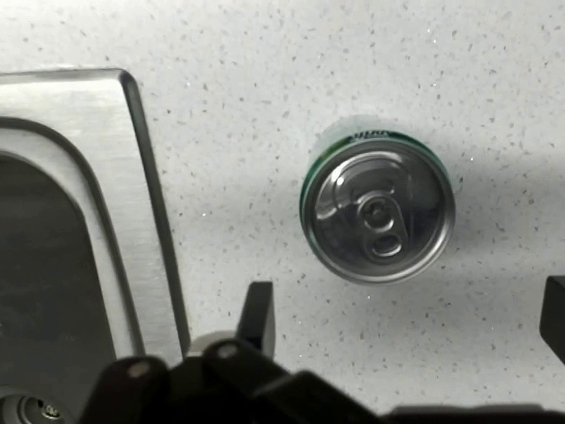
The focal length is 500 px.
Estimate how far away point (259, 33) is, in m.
0.260
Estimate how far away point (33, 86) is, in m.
0.266
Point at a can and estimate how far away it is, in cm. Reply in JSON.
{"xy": [378, 203], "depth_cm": 25.2}
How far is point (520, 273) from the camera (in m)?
0.304
